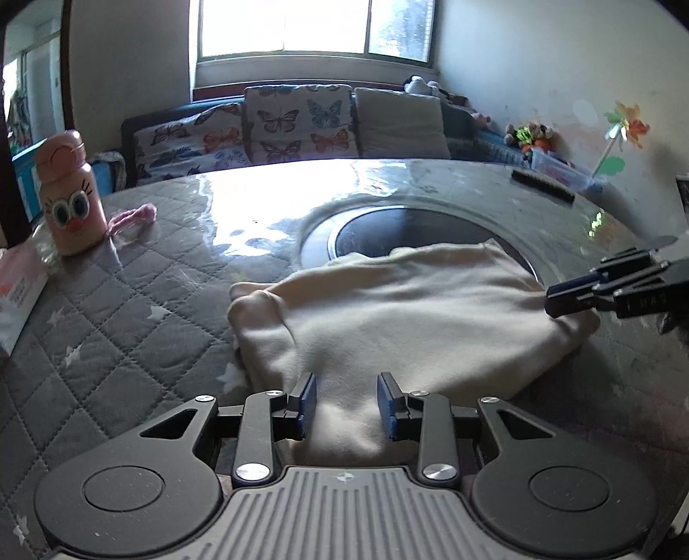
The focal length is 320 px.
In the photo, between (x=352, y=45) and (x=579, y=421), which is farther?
(x=352, y=45)

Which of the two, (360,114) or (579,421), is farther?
(360,114)

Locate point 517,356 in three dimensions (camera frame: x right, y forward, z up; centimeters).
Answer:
(11.4, 19.4, -3.6)

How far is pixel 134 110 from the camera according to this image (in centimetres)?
131.7

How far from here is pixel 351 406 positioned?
16.0 centimetres

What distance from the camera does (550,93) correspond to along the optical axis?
145.7 cm

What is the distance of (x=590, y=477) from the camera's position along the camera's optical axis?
47 mm

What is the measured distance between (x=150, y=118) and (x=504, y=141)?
87.28 inches

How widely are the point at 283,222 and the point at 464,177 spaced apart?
15.87 inches

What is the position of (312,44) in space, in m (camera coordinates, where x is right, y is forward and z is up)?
(-0.301, 2.036, 2.169)

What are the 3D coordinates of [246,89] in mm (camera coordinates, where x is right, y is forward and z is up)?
(-572, 1441, 1192)

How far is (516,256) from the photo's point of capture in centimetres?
36.0

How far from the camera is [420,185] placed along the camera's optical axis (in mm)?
507

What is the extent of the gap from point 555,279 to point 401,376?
27.3cm

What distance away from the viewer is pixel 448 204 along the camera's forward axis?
17.97 inches

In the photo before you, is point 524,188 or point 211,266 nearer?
point 211,266

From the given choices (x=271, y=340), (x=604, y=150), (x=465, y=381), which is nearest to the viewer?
(x=465, y=381)

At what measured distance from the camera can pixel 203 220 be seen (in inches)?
14.32

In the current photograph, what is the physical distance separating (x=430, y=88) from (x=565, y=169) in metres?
1.102

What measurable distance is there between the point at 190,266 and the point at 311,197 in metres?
0.210

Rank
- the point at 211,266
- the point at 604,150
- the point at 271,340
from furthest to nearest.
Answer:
1. the point at 604,150
2. the point at 211,266
3. the point at 271,340

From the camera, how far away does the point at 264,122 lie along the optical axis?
1.523 m

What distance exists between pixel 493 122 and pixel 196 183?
2.400 metres
